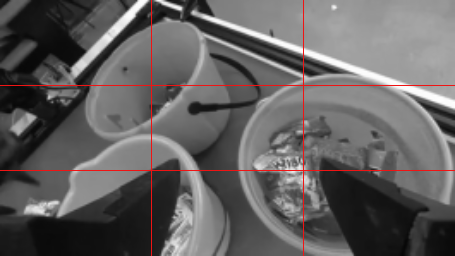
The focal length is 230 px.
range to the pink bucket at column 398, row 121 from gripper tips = 15.7 cm.
